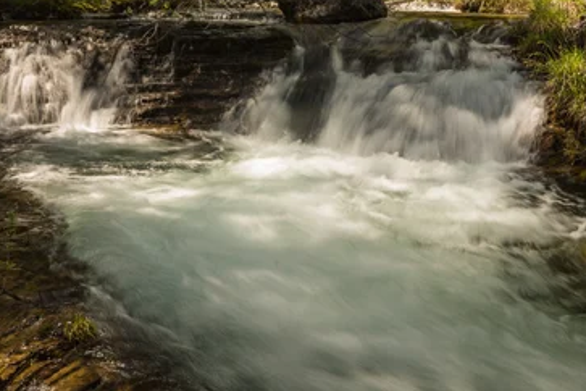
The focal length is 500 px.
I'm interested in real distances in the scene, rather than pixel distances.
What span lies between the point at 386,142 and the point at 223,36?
13.3 ft

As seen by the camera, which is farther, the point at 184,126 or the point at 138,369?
the point at 184,126

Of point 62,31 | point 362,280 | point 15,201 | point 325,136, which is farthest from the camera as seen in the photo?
point 62,31

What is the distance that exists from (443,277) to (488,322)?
27.1 inches

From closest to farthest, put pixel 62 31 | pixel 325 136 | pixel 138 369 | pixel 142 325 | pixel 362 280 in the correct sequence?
pixel 138 369 → pixel 142 325 → pixel 362 280 → pixel 325 136 → pixel 62 31

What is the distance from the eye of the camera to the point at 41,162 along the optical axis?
7280mm

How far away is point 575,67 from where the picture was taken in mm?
7034

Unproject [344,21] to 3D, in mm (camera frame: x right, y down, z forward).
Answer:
(1110, -3707, 10877)

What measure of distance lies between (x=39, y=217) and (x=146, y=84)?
4.79 m

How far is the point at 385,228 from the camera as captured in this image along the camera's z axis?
18.7ft

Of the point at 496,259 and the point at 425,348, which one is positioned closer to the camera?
the point at 425,348

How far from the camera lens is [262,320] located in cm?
401

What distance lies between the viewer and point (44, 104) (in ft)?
30.7

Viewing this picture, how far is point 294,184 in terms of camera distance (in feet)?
22.6

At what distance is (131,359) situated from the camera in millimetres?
3221

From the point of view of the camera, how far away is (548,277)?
4.83 m

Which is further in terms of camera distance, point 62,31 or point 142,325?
point 62,31

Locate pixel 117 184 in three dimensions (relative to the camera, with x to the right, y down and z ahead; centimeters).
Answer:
(-229, -13, 656)

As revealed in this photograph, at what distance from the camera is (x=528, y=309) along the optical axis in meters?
4.37

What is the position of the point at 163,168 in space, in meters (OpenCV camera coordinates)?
(-1.86, -0.38, 7.27)

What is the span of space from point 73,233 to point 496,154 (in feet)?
19.3

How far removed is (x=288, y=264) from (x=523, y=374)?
2.25m

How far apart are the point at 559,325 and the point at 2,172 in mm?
6750
